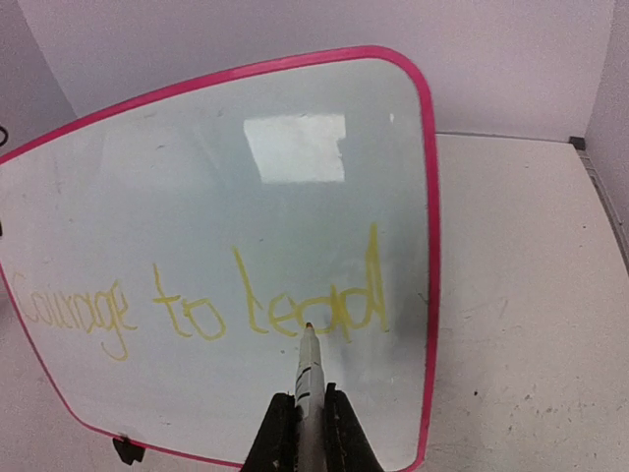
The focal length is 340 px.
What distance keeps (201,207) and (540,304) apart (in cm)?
32.9

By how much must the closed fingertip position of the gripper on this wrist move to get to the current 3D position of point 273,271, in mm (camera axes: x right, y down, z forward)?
(-19, -34, 80)

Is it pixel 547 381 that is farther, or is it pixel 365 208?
pixel 547 381

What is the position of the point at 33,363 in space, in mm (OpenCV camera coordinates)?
(-411, 189, 371)

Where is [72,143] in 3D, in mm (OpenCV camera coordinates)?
(-148, -60, 173)

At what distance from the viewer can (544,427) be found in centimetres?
21.3

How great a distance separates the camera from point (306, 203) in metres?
0.16

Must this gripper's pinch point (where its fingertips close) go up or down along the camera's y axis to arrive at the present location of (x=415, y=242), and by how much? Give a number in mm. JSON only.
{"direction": "up", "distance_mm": 49}

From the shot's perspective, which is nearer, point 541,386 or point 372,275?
point 372,275

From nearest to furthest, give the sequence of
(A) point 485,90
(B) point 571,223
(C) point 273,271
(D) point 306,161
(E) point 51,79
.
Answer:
(D) point 306,161 → (C) point 273,271 → (B) point 571,223 → (A) point 485,90 → (E) point 51,79

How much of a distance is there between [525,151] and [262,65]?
1.540 ft

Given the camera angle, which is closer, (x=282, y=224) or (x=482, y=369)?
(x=282, y=224)

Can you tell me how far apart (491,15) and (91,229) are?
543mm

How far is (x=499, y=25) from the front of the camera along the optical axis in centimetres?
37.3

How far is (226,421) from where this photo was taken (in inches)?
8.41

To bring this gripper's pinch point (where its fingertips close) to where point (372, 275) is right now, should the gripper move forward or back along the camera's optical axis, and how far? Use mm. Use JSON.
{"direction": "forward", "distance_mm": 70}

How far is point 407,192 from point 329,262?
51mm

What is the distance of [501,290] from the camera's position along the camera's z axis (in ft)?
1.02

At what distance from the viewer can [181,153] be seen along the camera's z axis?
0.16m

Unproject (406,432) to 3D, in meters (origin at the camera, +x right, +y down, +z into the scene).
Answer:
(0.065, 0.128, 0.191)

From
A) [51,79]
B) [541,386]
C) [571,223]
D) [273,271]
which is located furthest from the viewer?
[51,79]

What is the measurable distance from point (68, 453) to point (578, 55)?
886 mm

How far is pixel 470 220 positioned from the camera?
380 millimetres

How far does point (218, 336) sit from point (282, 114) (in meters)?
0.13

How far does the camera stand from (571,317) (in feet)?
0.88

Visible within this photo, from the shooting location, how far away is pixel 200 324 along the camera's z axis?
19.4 centimetres

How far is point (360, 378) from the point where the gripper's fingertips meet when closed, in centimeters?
9.7
